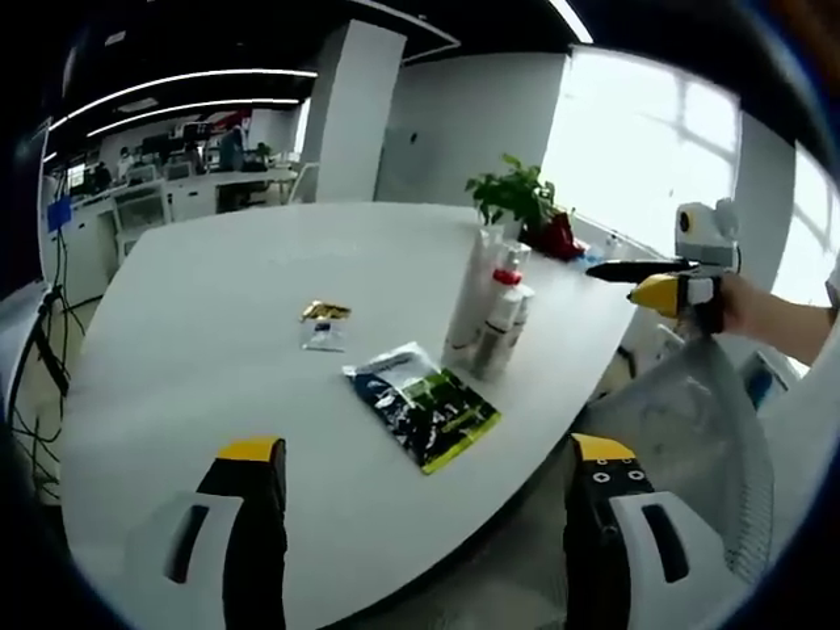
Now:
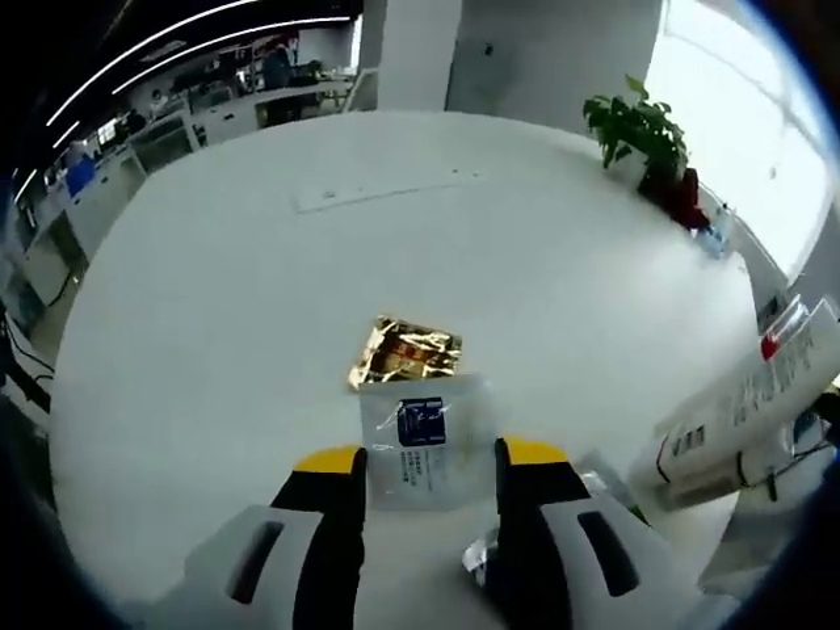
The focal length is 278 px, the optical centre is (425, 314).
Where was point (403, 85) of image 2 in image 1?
[339, 175]
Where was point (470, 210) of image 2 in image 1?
[365, 263]
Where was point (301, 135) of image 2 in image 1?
[264, 220]
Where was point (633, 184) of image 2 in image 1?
[513, 237]
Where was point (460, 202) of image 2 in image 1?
[360, 260]
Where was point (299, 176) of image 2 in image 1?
[269, 246]
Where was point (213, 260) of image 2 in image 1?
[226, 282]
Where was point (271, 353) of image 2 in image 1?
[265, 313]
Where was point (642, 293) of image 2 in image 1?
hidden
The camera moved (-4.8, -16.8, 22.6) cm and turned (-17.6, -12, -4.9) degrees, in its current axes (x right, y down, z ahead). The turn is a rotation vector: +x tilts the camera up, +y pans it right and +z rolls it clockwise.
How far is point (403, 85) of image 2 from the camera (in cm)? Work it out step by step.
Same point in image 1: (339, 175)
Lens distortion: too large to triangulate
Estimated depth ≈ 190.3 cm
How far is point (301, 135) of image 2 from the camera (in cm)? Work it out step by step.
Same point in image 1: (264, 220)
Lens distortion: too large to triangulate
Estimated depth ≈ 50.7 cm
